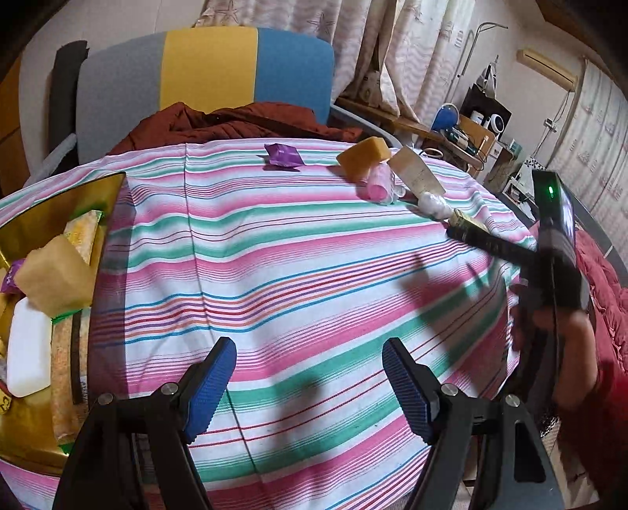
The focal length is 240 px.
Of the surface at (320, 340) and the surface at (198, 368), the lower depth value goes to the surface at (198, 368).
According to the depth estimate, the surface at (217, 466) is 9.8 cm from the camera.
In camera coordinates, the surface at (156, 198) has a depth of 22.9 cm.
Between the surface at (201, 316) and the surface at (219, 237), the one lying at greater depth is the surface at (219, 237).
